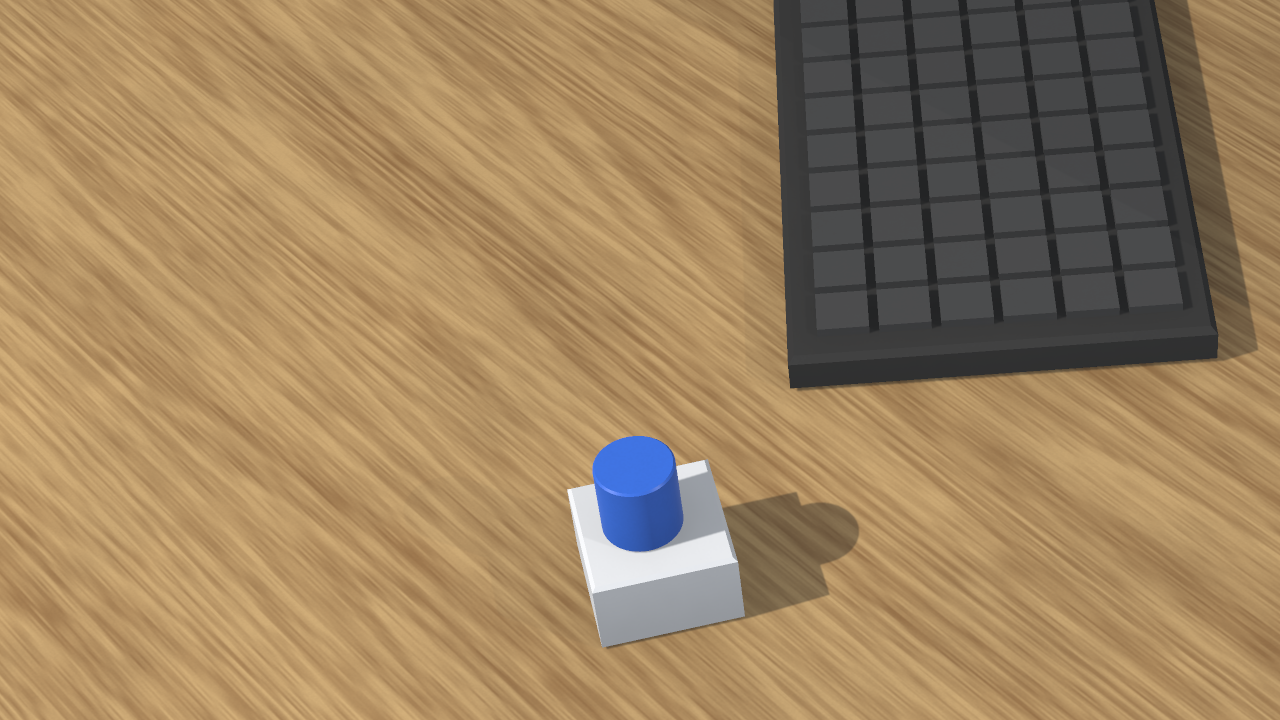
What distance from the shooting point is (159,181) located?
1013mm

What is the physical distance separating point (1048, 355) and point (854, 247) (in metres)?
0.074

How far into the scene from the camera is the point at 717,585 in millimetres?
831

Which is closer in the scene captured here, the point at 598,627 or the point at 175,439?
the point at 598,627

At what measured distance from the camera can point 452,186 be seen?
994 mm

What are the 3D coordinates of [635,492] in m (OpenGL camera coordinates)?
(-0.001, -0.037, -0.815)

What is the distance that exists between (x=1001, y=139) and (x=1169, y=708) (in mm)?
226

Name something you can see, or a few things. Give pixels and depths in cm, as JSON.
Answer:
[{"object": "block", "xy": [665, 573], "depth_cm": 82.5}]

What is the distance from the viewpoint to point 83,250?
991 mm

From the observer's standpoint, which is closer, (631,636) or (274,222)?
(631,636)

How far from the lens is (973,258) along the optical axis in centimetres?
91.6

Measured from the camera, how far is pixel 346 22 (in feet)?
3.496

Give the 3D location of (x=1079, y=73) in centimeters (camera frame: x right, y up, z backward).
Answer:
(14.6, 9.5, -97.5)

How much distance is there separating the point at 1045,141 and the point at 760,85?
0.112 meters

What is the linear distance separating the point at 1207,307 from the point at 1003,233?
70 millimetres

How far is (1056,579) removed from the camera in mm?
841

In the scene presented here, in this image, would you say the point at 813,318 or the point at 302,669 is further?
the point at 813,318

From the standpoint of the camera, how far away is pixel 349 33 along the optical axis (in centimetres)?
106.1
